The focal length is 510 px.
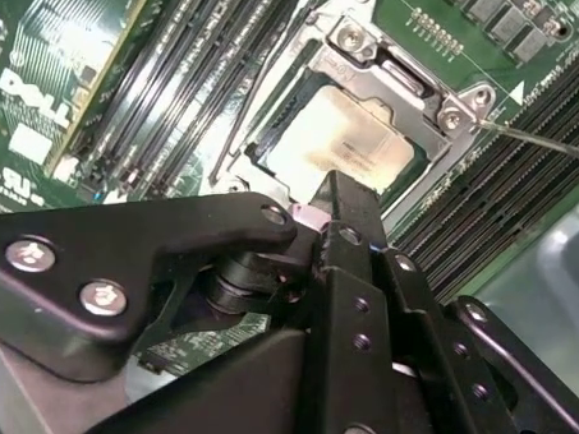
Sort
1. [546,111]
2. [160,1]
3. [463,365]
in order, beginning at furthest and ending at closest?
[546,111], [160,1], [463,365]

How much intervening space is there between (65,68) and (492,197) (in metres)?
0.165

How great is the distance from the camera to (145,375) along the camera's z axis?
0.272 metres

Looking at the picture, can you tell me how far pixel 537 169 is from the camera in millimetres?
191

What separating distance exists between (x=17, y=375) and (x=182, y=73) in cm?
13.1

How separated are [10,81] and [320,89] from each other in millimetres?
111

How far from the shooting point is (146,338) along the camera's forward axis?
0.096 metres

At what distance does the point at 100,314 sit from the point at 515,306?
17.7cm

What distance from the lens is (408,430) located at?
80 millimetres

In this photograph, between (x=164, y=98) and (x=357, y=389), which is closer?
(x=357, y=389)

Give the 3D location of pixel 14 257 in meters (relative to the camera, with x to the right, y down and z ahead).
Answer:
(-0.038, 0.006, 0.071)

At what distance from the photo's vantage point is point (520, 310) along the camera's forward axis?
0.197m

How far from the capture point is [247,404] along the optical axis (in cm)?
7.2

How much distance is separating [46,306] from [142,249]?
21 millimetres

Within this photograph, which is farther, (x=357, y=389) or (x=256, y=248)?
(x=256, y=248)

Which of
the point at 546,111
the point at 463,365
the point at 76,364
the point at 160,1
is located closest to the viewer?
the point at 76,364

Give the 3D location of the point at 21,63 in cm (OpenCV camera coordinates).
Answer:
(-9.4, -5.4, 18.1)

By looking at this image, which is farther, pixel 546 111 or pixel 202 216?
pixel 546 111

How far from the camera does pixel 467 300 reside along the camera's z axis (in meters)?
0.126

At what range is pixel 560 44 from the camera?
171mm

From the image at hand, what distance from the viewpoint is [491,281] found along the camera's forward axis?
0.713ft

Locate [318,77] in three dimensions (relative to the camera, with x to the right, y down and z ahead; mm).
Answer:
(10, -48, 176)
